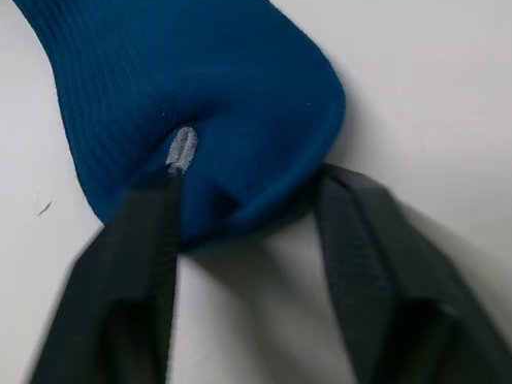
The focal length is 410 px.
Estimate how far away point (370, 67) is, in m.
0.11
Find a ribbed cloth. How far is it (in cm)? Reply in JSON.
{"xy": [162, 43], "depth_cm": 13.7}
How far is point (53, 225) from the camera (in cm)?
13.3
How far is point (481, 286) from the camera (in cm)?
8.5
